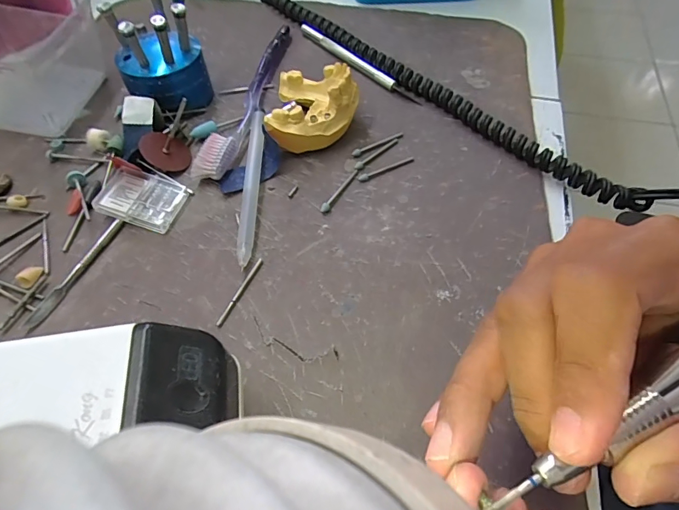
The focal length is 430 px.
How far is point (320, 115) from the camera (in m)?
0.274
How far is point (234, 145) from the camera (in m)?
0.316
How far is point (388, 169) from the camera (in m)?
0.279
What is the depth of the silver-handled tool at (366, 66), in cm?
35.0
